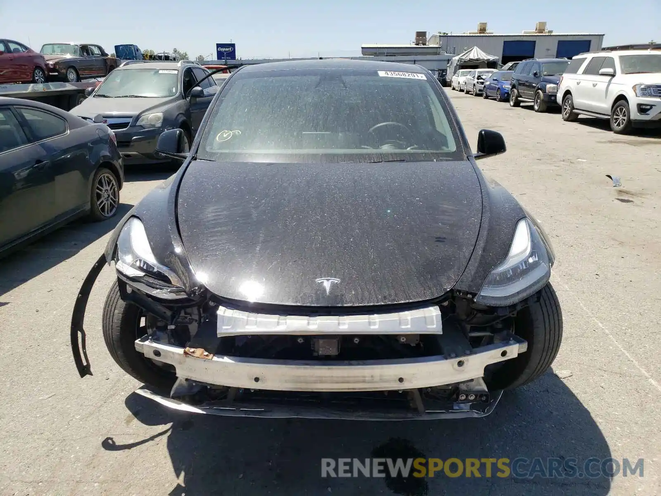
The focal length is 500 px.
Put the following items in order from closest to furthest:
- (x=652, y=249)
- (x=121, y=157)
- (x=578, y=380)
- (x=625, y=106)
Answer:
1. (x=578, y=380)
2. (x=652, y=249)
3. (x=121, y=157)
4. (x=625, y=106)

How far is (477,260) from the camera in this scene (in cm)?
216

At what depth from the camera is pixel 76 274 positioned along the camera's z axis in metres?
4.66

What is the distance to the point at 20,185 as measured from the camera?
468cm

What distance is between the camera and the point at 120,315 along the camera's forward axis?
2.43m

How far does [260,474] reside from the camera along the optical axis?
7.57 feet

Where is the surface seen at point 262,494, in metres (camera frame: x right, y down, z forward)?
(-0.30, 1.08, 2.20)

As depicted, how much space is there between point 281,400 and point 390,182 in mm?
1330

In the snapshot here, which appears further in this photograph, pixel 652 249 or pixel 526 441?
pixel 652 249

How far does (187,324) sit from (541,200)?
596 centimetres

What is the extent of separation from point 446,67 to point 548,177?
34811 millimetres

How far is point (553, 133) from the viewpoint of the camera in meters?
13.0

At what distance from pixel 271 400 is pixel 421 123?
83.3 inches

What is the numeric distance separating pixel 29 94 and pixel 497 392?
26.8 ft

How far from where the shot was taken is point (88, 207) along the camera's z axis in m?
5.86

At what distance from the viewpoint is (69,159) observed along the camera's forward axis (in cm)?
544

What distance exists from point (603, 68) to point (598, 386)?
12.5 metres

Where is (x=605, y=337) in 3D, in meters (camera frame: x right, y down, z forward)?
(1.88, 0.61, 3.44)

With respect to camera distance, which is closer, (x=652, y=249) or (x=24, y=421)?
(x=24, y=421)

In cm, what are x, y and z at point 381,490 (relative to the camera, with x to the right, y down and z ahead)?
(23, 108, 224)

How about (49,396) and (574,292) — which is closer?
(49,396)

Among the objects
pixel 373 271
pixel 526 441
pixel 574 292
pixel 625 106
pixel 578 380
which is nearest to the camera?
pixel 373 271

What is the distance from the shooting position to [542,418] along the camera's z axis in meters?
2.66
